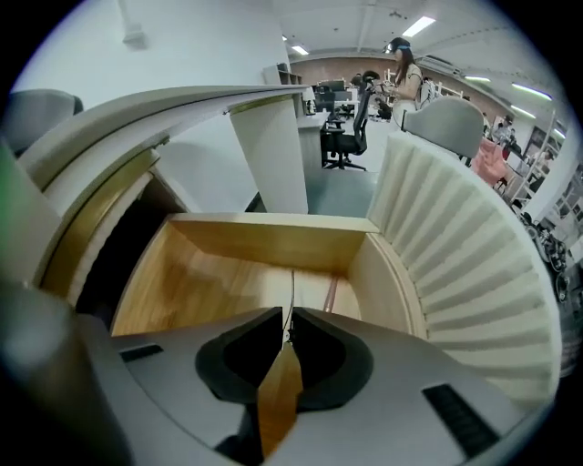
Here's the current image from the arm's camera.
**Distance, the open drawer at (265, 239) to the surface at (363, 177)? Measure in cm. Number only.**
137.1

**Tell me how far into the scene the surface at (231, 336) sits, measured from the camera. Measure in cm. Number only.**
6.4

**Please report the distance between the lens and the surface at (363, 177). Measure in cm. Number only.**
116.4

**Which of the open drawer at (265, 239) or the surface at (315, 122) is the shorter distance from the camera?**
open drawer at (265, 239)

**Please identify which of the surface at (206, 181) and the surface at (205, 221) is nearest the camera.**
surface at (205, 221)

